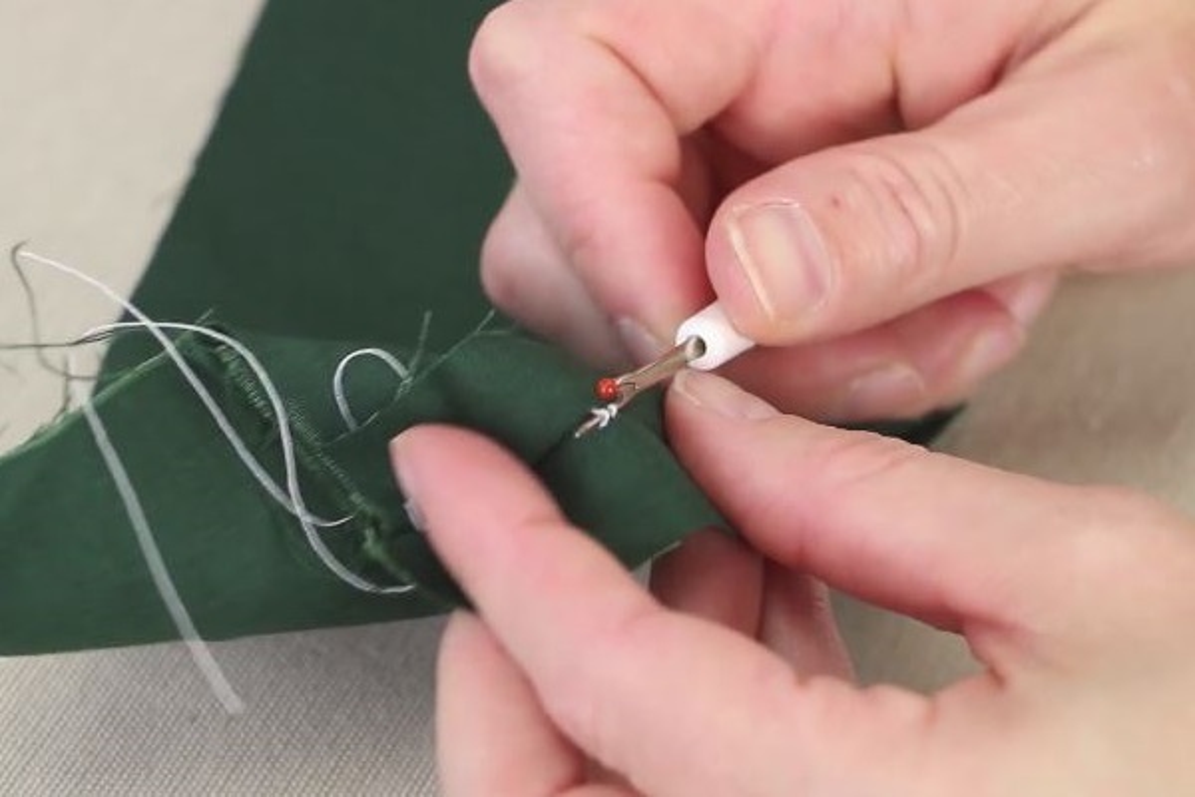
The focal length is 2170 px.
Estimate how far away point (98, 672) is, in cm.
29.5
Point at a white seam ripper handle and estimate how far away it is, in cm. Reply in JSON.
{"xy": [714, 337], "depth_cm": 29.0}
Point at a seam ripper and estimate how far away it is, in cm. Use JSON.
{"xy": [688, 351], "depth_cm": 28.8}
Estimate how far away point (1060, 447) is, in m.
0.33
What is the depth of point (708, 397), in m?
0.28
